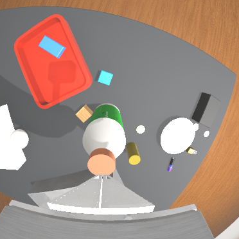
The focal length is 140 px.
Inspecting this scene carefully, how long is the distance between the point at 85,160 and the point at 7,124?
0.780 ft

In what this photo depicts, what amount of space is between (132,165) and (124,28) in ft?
1.11

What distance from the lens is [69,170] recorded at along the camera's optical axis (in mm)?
356

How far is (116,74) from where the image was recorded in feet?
0.93

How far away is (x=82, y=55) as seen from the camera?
0.27 meters

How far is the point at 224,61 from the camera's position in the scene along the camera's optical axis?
3.272 feet

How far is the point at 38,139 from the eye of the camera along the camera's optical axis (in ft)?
1.05

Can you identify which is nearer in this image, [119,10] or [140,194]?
[140,194]

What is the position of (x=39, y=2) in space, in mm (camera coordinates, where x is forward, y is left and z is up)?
(746, 657, 1028)

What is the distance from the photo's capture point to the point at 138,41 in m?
0.26

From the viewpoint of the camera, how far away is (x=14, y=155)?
0.951 feet

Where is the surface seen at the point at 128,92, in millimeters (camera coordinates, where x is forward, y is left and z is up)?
(298, -21, 58)

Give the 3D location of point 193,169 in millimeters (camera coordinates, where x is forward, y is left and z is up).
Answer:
(383, -241, -160)

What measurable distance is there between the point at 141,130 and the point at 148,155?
79 millimetres

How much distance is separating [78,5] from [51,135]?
3.521 ft

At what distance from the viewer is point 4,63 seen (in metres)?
0.25

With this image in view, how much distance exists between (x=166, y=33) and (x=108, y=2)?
0.94m

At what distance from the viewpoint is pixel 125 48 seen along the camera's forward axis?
0.27 meters

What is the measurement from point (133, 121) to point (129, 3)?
1.05m
